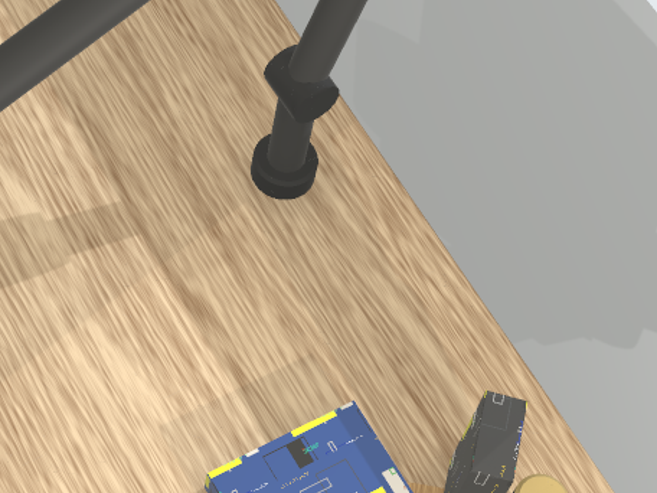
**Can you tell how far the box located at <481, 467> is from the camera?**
1.51m

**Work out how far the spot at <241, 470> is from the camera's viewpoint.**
1.61m

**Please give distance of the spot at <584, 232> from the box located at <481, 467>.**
0.52m

